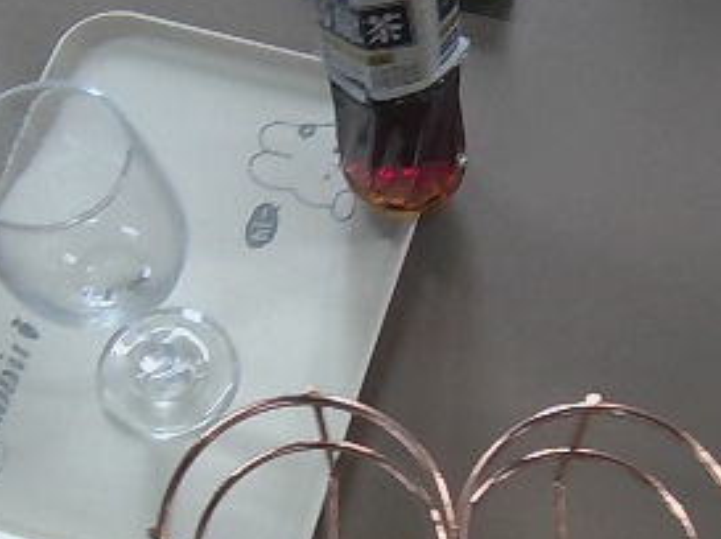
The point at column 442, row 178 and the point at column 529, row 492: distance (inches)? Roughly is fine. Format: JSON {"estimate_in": 6}
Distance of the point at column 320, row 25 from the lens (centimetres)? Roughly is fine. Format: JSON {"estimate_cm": 53}
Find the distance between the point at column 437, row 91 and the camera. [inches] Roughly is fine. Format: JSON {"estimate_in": 22}
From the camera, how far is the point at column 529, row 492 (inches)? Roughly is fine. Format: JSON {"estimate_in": 23}
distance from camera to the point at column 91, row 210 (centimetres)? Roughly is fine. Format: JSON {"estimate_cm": 46}
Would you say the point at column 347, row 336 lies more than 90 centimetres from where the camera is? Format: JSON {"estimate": false}
